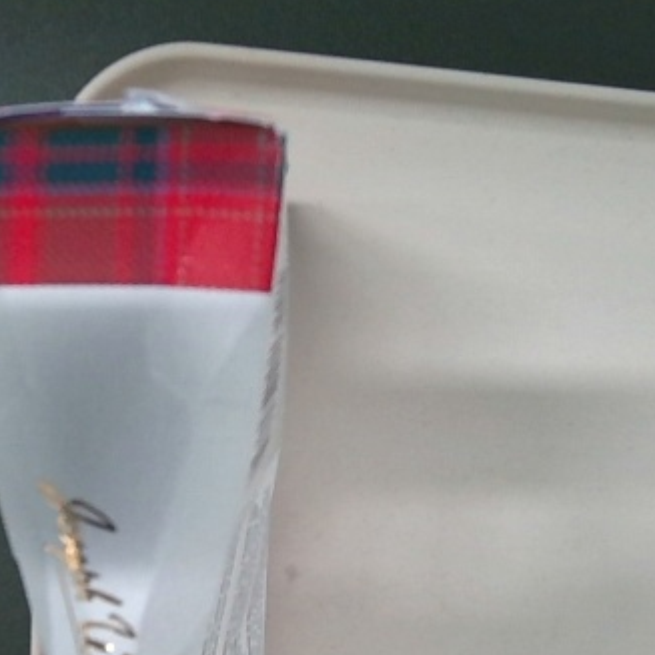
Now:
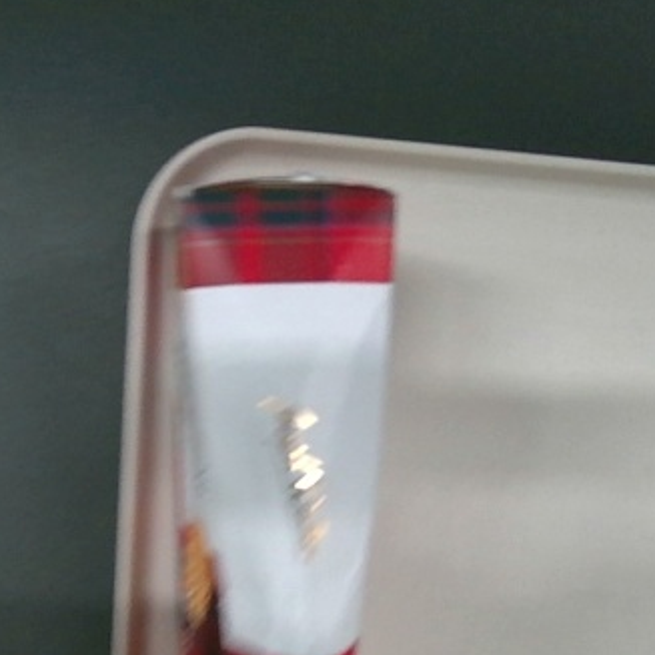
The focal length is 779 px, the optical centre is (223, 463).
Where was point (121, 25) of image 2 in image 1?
out of view
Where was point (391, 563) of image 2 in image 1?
[370, 587]
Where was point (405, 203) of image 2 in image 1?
[384, 142]
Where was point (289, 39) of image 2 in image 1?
out of view
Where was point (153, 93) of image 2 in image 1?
[65, 0]
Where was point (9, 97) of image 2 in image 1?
out of view
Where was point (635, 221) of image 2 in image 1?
out of view
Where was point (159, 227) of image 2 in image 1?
hidden
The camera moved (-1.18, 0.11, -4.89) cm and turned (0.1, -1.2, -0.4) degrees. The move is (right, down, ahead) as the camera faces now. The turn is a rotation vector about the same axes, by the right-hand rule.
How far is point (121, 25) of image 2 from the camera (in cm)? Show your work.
Match in image 1: out of view, so can't triangulate
Depth by eye ≈ 23.2 cm
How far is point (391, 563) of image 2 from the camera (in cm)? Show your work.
Match in image 1: (370, 587)
Lens distortion: small
Without the rotation = (370, 587) rotated by (-0.1, 1.2, 0.4) degrees = (386, 590)
Parallax in y = 590 - 563 = 27 px
Pixels from centre = 590 - 463 = 127 px
Depth = (focal length × move down - pixels from centre × move ahead) / parallax = (779 × 0.11 - 127 × (-4.89)) / 27 = (85.69 - (-621.03)) / 27 = 706.72 / 27 = 26.2 cm
